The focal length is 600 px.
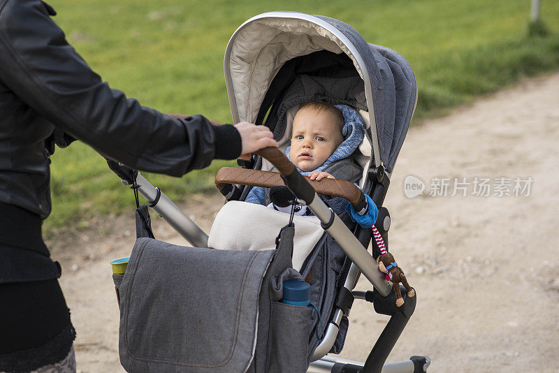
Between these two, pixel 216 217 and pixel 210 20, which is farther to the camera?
pixel 210 20

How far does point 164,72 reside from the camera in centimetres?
908

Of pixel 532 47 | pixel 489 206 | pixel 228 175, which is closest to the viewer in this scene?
pixel 228 175

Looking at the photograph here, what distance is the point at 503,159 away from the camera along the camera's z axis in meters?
5.73

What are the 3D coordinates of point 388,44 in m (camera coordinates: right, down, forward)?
(1.84, -2.40, 10.09)

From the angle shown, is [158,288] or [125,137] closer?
[125,137]

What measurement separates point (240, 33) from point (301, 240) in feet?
3.46

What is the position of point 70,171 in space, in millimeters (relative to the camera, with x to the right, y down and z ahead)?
(-1956, -141, 5598)

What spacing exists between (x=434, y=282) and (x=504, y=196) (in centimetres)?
152

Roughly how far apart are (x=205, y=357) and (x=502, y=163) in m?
4.48

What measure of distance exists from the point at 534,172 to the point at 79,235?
3.94 metres

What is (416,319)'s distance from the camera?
358 cm

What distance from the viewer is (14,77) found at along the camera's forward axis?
1.36m

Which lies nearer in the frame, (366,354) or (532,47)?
(366,354)

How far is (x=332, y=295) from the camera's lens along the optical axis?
7.71 ft

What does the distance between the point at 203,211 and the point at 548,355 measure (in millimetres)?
2855

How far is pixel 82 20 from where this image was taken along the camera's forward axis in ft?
41.8

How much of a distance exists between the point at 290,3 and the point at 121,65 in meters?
4.90

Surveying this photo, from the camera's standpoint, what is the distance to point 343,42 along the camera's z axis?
2410 mm

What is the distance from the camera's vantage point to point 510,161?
567 cm

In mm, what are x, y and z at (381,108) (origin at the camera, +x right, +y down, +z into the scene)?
(438, -335, 2570)

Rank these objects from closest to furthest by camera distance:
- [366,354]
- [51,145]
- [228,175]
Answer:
[51,145]
[228,175]
[366,354]

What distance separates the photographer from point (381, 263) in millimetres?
2381
